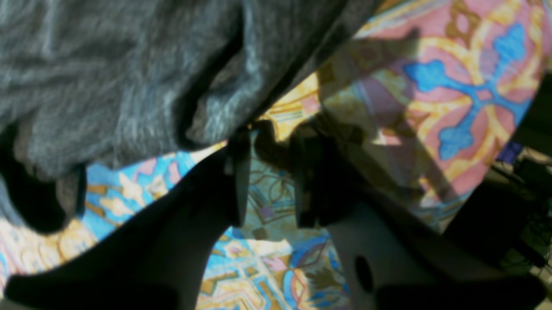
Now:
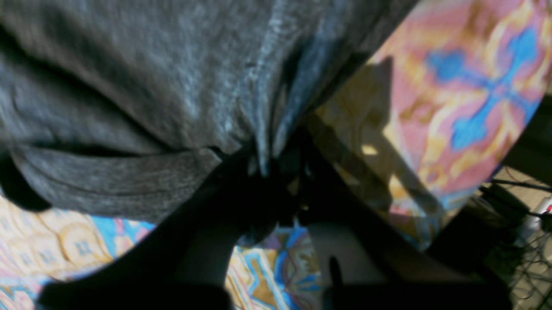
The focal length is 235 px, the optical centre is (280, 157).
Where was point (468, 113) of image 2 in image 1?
[453, 122]
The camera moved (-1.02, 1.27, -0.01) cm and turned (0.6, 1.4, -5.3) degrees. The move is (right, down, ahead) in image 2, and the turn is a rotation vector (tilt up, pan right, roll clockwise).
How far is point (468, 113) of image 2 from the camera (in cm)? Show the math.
Match in image 1: (453, 122)
Lens distortion: small
With the camera's turn undone = (453, 122) rotated by (-0.6, -1.4, 5.3) degrees = (446, 141)
Parallax in y = 141 - 113 = 28 px
Pixels from centre = 141 - 157 = -16 px
Depth = (focal length × move down - pixels from centre × move ahead) / parallax = (235 × 1.27 - (-16) × (-0.01)) / 28 = (298.45 - 0.16) / 28 = 298.29 / 28 = 10.7 cm
